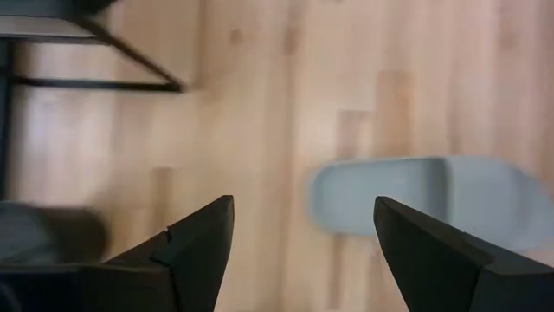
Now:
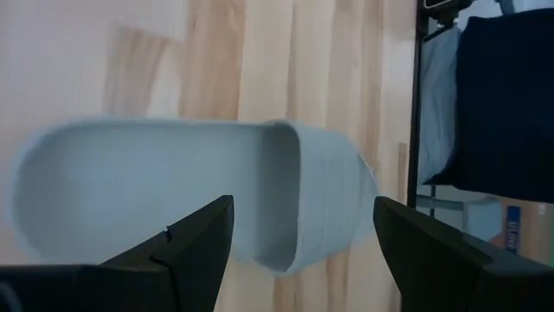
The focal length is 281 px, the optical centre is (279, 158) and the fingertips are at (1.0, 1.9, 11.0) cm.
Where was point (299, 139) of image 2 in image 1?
[450, 166]
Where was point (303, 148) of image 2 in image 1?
[453, 172]
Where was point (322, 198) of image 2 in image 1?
[471, 206]
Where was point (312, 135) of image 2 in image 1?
[463, 162]
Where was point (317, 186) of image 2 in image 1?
[466, 197]
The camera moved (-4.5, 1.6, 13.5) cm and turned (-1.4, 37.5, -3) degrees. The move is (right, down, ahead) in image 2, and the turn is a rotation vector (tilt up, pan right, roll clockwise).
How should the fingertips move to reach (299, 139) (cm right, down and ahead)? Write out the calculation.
In image 1: (450, 166)
Lens distortion: small
With the camera's turn undone = (450, 166) rotated by (1.4, -37.5, 3) degrees = (248, 161)
Disparity in x = 248 - 299 = -51 px
Pixels from centre = 248 - 279 = -31 px
Depth = (focal length · move right - pixels from centre · move ahead) / disparity = (281 · (-4.5) - (-31) · 13.5) / (-51) = (-1264.5 - (-418.5)) / (-51) = -846 / (-51) = 16.6 cm
Right of the camera = (x - centre x) · depth / focal length = (299 - 279) · 16.6 / 281 = 1.2 cm
Down from the camera = (y - centre y) · depth / focal length = (139 - 158) · 16.6 / 281 = -1.1 cm
From the fingertips = (right, down, depth) - fingertips = (1.2, -1.1, 16.6) - (1.0, 1.9, 11.0) = (0.2, -3.0, 5.6) cm
Would closing now pinch that exact spot? no
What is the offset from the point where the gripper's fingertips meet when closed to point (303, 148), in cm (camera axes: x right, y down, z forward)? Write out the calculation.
In image 1: (453, 172)
Lens distortion: small
With the camera's turn undone = (453, 172) rotated by (1.4, -37.5, 3) degrees = (250, 167)
Disparity in x = 250 - 303 = -53 px
Pixels from centre = 250 - 279 = -29 px
Depth = (focal length · move right - pixels from centre · move ahead) / disparity = (281 · (-4.5) - (-29) · 13.5) / (-53) = (-1264.5 - (-391.5)) / (-53) = -873 / (-53) = 16.5 cm
Right of the camera = (x - centre x) · depth / focal length = (303 - 279) · 16.5 / 281 = 1.4 cm
Down from the camera = (y - centre y) · depth / focal length = (148 - 158) · 16.5 / 281 = -0.6 cm
From the fingertips = (right, down, depth) - fingertips = (1.4, -0.6, 16.5) - (1.0, 1.9, 11.0) = (0.4, -2.5, 5.5) cm
Would closing now pinch that exact spot? no
